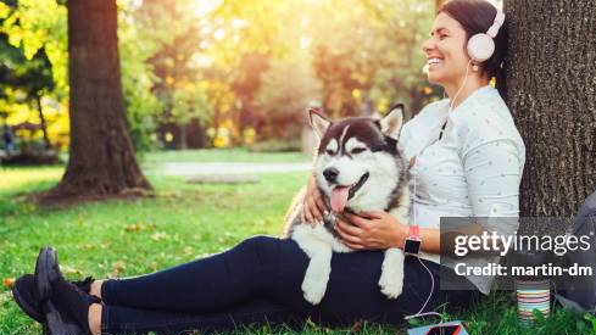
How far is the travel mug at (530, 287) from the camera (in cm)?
298.2
